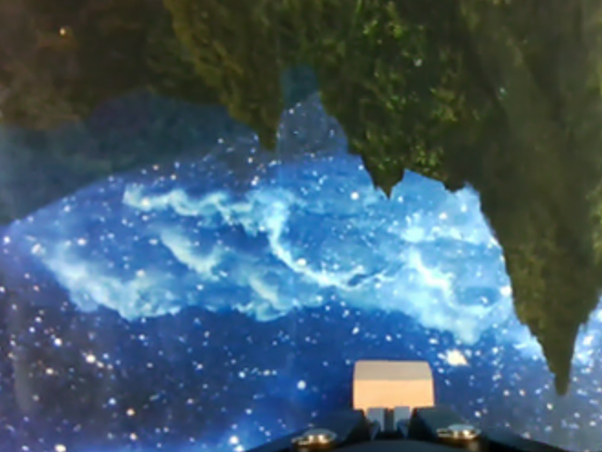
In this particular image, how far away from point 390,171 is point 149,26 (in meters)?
0.110

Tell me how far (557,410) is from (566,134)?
4.41 inches

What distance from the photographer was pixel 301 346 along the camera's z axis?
1.098 feet

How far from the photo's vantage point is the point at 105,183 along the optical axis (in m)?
0.336

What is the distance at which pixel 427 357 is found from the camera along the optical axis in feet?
1.086

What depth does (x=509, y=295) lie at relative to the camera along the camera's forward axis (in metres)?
0.326

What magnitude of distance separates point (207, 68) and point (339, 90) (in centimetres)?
5.2

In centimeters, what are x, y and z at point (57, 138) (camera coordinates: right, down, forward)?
(-9.4, -3.4, 33.6)

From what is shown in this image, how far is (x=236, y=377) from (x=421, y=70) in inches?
5.64

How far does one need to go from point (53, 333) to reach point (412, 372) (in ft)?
0.468

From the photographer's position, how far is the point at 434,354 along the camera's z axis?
13.02 inches

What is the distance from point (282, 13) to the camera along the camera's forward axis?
12.82 inches

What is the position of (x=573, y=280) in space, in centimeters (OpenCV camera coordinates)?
(10.9, 2.2, 32.4)

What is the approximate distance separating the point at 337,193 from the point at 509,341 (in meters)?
0.092

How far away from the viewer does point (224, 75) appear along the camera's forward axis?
329mm

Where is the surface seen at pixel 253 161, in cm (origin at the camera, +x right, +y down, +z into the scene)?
(-1.9, -2.5, 33.1)

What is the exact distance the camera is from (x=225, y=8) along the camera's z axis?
12.89 inches

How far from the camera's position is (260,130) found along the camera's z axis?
33.0cm
